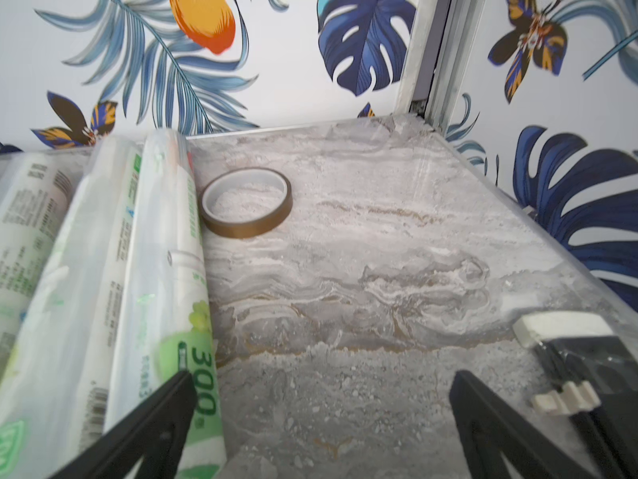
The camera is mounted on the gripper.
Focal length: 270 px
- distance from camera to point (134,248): 18 centimeters.
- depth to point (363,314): 20 centimeters.
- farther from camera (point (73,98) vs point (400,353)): Point (73,98).
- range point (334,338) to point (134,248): 15 centimeters.
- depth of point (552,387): 16 centimeters.
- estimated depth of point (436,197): 29 centimeters.
